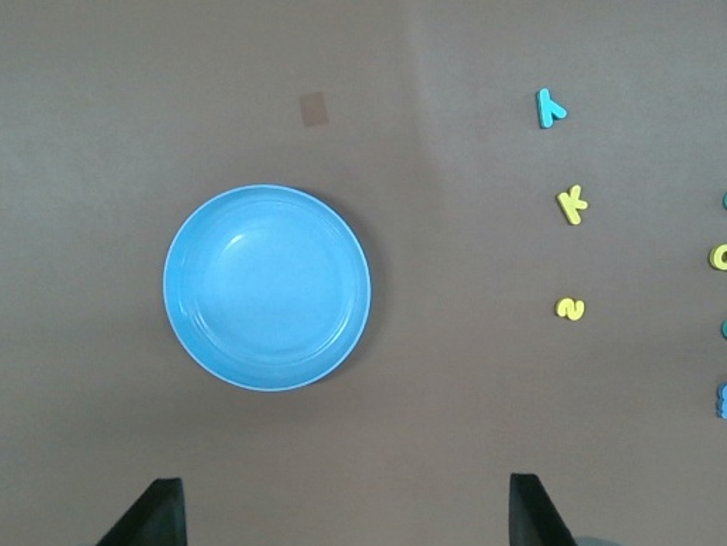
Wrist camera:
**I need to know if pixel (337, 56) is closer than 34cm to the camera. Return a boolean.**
False

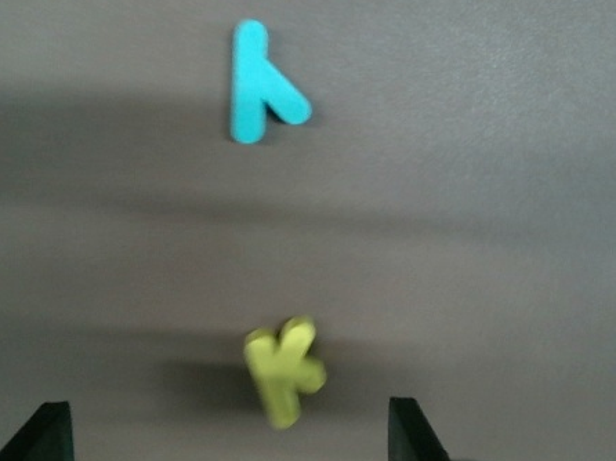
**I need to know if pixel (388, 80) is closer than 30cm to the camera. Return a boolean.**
True

